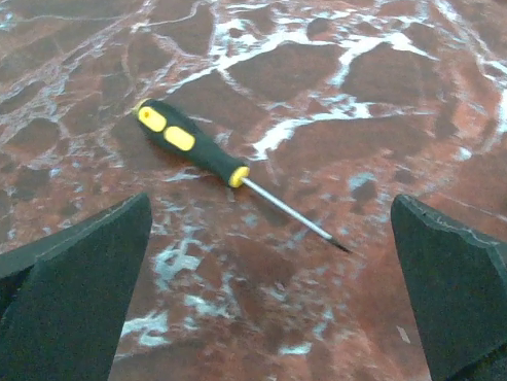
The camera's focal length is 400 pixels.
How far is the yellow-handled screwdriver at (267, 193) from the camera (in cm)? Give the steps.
Real span ~ 15.1 cm
Endpoints: (136, 106), (341, 243)
Span in pixels = sqrt((341 - 136)**2 + (243 - 106)**2) = 247 px
Depth = focal length * real span / span in pixels = 400 * 15.1 / 247 = 24.5 cm
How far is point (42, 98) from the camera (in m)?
0.295
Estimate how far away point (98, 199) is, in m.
0.247
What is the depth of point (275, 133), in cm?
27.0
